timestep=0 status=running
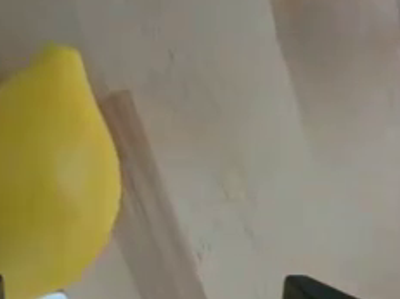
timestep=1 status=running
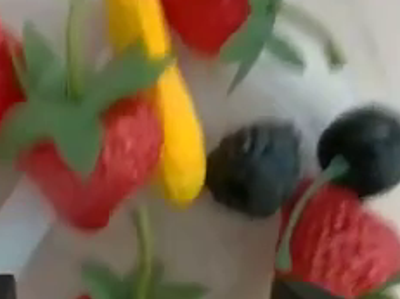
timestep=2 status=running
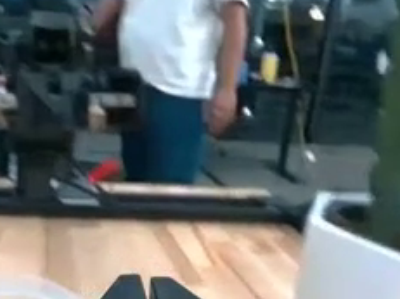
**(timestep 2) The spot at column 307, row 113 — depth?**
Close to 197.8 in.

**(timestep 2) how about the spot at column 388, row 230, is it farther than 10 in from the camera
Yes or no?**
yes

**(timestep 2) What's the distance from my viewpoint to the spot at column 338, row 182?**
162.3 in or so.

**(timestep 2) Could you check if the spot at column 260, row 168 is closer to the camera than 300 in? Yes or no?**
yes

